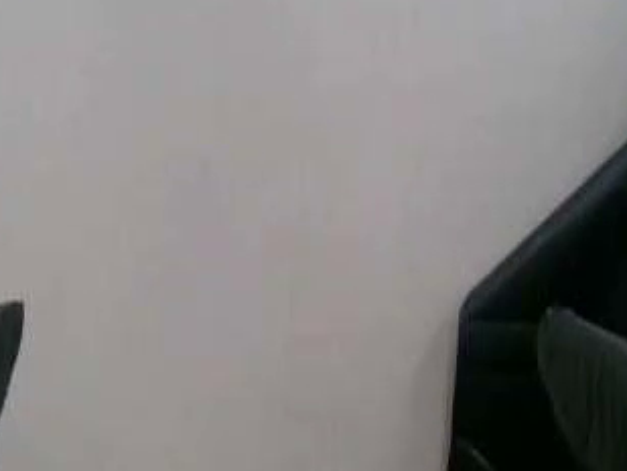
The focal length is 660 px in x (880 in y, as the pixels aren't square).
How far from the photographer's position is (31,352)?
45.6cm

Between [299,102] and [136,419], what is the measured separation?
0.205 meters

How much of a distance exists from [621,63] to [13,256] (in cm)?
41.6

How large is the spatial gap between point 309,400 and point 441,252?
118 mm

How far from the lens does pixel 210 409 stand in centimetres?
46.6

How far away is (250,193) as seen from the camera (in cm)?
45.1

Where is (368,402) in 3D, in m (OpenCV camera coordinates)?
(0.037, 0.089, 0.468)

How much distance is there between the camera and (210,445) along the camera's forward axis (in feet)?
1.539

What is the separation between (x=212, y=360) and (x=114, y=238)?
95 mm

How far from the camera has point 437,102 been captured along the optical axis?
0.449 metres

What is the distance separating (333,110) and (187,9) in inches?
4.25

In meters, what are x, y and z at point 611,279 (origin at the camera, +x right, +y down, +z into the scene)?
(0.186, 0.022, 0.443)

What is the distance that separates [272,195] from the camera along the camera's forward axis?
45.2cm

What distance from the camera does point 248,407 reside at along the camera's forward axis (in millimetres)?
467

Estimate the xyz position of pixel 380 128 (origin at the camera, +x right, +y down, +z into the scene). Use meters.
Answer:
(0.042, -0.051, 0.449)

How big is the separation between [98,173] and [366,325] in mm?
202

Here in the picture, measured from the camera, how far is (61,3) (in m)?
0.433

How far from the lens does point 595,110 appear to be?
45.2 cm
